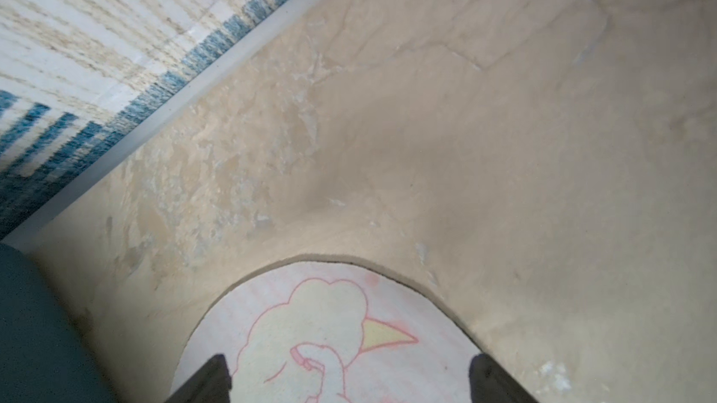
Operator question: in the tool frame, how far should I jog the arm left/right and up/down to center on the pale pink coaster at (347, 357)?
Left 2 millimeters, down 32 millimeters
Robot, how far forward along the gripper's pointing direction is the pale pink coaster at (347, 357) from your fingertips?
32 millimeters
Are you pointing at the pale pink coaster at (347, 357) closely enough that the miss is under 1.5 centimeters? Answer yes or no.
No
